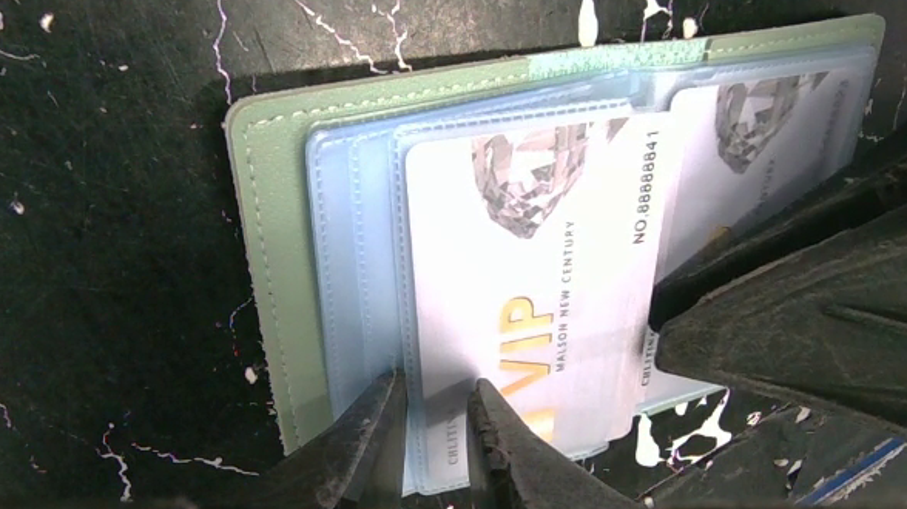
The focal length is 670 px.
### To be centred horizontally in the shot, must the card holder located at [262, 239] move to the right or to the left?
right

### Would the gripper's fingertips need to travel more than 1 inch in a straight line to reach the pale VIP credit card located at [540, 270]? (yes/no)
yes

